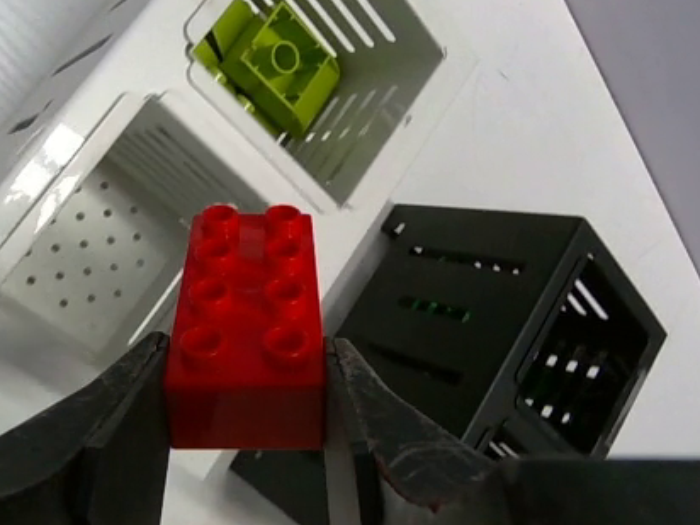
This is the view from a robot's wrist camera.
How far off is the surface at column 124, row 235 from whoever took this picture? Measure in cm. 30
Which sits further from the lens, the surface at column 452, row 310 or the surface at column 658, row 145? surface at column 658, row 145
What distance separates the surface at column 452, row 310 from the surface at column 658, row 145? Measure in cm. 32
Camera-to-surface at column 299, row 369 range? Measure in cm. 13
How far is the surface at column 500, row 31 from me, looking through this camera? Measure in cm. 46
From where this photo was taken, how far away is the surface at column 135, row 493? Measure in cm. 10
